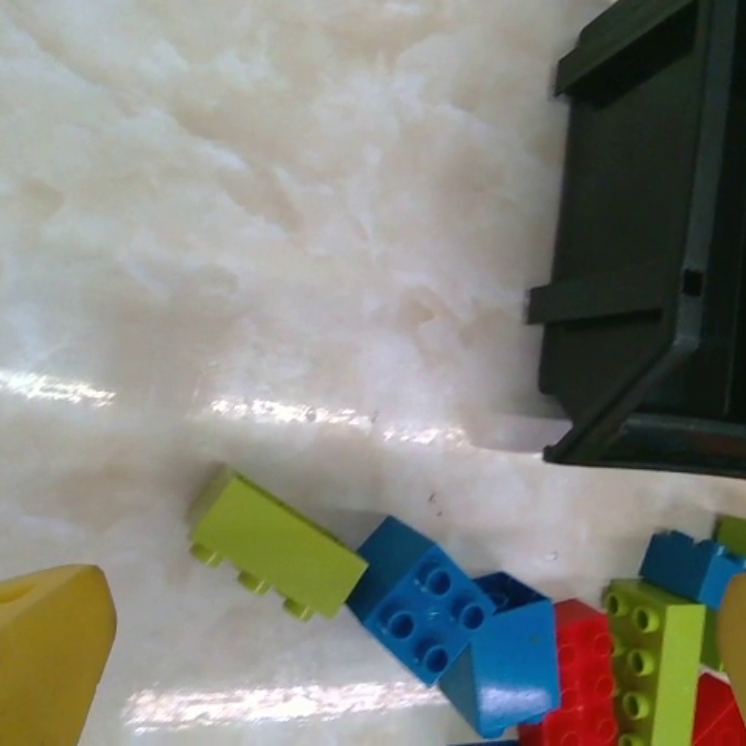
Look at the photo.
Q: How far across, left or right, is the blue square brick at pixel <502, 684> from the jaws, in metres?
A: Taken left-right from the claw, the blue square brick at pixel <502, 684> is located 0.029 metres right.
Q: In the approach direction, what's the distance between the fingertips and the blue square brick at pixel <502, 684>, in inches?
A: Only counting the approach direction, the blue square brick at pixel <502, 684> is forward of the fingertip plane by 2.5 inches.
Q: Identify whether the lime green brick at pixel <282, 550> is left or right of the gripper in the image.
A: Compared with the jaws, the lime green brick at pixel <282, 550> is off to the left.
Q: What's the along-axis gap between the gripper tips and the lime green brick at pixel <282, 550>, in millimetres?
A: Measured along the approach axis, the fingertips are short of the lime green brick at pixel <282, 550> by 62 millimetres.
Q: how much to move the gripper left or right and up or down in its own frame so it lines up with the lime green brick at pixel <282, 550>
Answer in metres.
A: The in-plane displacement from the gripper axis to the lime green brick at pixel <282, 550> amounts to 0.037 metres left and 0.045 metres down.
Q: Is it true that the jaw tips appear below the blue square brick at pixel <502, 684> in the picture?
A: No.
